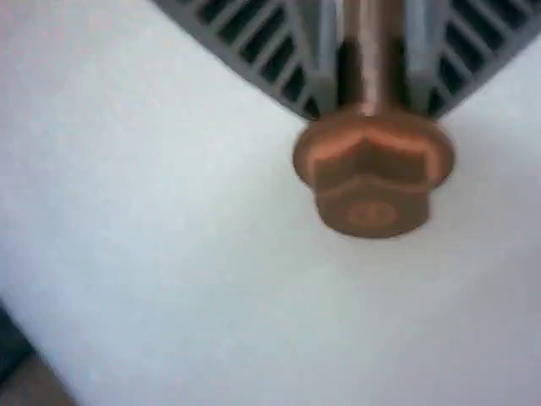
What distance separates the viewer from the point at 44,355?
15.6 centimetres

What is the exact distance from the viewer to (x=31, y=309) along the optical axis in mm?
148

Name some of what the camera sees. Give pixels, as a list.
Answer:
- copper bolt (372, 181)
